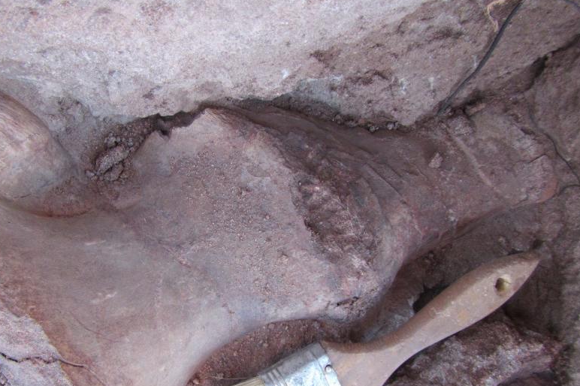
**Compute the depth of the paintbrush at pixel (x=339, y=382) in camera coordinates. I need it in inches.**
15.4 in

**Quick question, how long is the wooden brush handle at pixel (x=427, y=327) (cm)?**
12.1 cm

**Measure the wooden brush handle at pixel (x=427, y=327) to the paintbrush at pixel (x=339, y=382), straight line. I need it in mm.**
53 mm

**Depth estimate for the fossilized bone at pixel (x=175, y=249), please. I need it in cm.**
38.6 cm

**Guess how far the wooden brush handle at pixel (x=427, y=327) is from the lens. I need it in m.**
0.391 m

